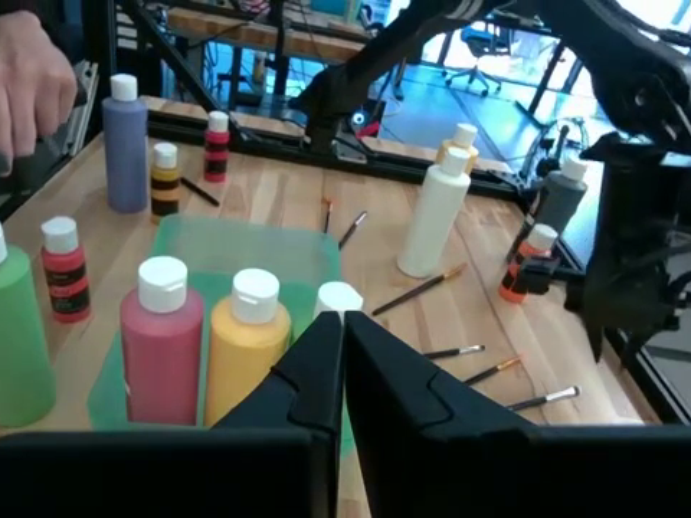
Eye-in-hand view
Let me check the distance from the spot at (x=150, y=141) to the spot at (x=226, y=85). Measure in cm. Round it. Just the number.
232
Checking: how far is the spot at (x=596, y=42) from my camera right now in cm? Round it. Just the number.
40
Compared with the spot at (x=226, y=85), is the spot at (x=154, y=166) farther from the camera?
no
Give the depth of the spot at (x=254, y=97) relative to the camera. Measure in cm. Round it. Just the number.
300
